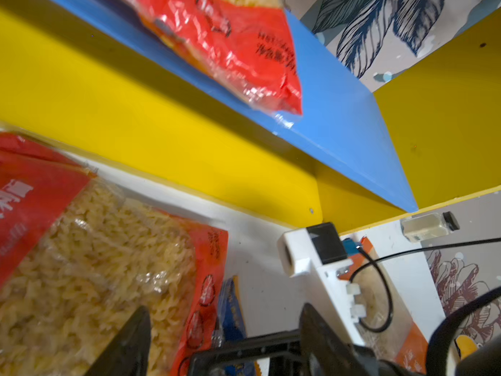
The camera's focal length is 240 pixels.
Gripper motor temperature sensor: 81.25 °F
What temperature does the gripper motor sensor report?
The gripper motor sensor reports 81.25 °F.

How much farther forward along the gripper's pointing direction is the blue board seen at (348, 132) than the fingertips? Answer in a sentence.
Measured along the approach axis, the fingertips are short of the blue board seen at (348, 132) by 0.192 meters.

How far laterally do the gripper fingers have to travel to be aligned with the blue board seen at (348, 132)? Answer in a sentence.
Measured sideways from the fingers, the position of the blue board seen at (348, 132) is 0.134 meters right.

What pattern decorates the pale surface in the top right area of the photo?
It has a pattern of dark, line-drawn leaves.

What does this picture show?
A close view from a gripper shows clear and red bags of what looks like dry pasta around yellow and blue shelf panels, with dark gripper fingers and a cable in the foreground.

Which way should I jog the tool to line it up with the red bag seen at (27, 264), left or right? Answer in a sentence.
Measured against the claw, the red bag seen at (27, 264) lies left.

